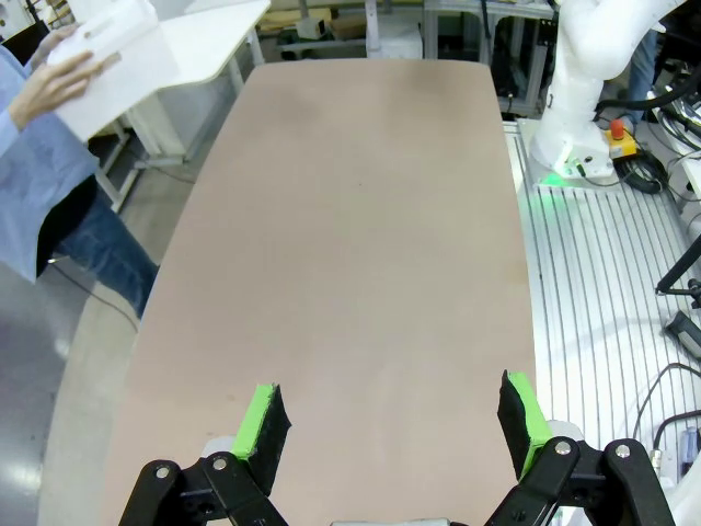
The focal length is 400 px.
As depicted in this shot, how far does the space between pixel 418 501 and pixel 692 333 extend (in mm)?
616

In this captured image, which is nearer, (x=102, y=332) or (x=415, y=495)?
(x=415, y=495)

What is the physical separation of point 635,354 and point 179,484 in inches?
30.41

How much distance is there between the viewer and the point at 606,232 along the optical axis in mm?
741

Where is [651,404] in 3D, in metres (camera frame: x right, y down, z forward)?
(0.539, 0.241, 0.540)

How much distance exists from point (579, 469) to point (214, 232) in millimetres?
658

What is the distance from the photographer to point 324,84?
0.866 meters

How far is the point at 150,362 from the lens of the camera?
1.776ft

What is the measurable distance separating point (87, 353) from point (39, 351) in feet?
1.221

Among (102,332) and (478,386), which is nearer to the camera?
(478,386)

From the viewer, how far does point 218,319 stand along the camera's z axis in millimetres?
571

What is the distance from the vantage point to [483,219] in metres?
0.618

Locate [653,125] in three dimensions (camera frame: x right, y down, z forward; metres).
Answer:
(0.822, -0.395, 0.805)

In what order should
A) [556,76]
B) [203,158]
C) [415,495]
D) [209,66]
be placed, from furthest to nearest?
1. [203,158]
2. [209,66]
3. [556,76]
4. [415,495]

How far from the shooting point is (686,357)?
0.567 m

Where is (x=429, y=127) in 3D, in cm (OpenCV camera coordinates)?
(15.7, -28.6, 74.8)

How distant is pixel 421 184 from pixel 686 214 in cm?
71.2

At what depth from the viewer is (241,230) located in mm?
655

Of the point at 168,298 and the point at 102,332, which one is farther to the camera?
the point at 102,332

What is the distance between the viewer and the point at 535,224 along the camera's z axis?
0.774m

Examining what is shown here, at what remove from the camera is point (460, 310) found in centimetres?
54.0

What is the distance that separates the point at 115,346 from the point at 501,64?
8.335 feet

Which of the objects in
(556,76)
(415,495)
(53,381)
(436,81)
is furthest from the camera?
(53,381)
